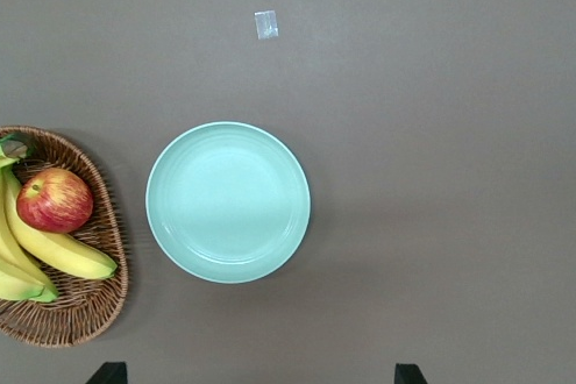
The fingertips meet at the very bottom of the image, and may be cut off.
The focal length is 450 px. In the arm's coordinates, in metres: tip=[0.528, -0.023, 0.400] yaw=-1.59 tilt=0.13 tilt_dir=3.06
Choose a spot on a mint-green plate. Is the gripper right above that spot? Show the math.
Mint-green plate: at (227, 203)
Where the gripper would land: (285, 181)
Offset right in the picture: about -0.073 m
Offset up in the picture: about -0.025 m
Picture right, in the arm's axes = (cos(yaw), sin(yaw)) = (cos(-1.59), sin(-1.59)) = (-0.019, -1.000)
Picture up, in the arm's axes = (-sin(yaw), cos(yaw)) = (1.000, -0.019)
Move = offset right * picture right + offset up * picture up = -0.073 * (-0.019, -1.000) + (-0.025) * (1.000, -0.019) = (-0.024, 0.073) m
New position = tip + move = (0.528, -0.023) + (-0.024, 0.073) = (0.504, 0.050) m
Length of the move = sqrt((-0.024)^2 + 0.073^2) = 0.077 m
Lined up (within 0.02 m)? 0.077 >= 0.02, so no
